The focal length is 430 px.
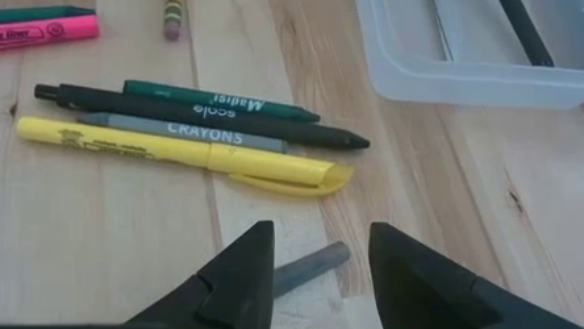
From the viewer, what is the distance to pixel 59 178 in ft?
0.54

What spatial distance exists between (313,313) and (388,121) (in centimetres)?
10.1

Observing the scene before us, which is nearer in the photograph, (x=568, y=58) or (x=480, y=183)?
(x=480, y=183)

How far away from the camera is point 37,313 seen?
145 millimetres

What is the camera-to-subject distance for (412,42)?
23.8 cm

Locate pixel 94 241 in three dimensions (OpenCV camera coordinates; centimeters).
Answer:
(-7.5, 2.9, 15.9)

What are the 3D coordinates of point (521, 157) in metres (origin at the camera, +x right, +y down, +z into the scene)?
(0.120, -0.004, 0.225)

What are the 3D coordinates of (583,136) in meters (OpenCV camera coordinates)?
(0.165, -0.016, 0.243)

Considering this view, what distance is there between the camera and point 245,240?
0.302 feet

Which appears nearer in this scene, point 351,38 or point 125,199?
point 125,199

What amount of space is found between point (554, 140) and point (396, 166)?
101 mm

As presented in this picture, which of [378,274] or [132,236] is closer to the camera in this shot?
[378,274]

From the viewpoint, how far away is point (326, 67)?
0.22 m

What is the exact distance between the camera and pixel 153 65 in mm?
198

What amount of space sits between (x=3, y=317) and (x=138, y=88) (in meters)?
0.10

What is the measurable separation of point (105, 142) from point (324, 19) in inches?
5.27

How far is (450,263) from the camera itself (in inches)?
3.20

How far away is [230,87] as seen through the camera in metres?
0.20

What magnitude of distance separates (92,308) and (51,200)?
45 mm

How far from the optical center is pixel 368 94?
0.721 feet

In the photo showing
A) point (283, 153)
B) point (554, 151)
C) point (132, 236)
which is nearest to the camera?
point (132, 236)

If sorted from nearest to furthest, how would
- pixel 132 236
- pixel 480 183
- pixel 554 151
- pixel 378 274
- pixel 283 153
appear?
1. pixel 378 274
2. pixel 132 236
3. pixel 283 153
4. pixel 480 183
5. pixel 554 151

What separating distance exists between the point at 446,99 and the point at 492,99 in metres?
0.02
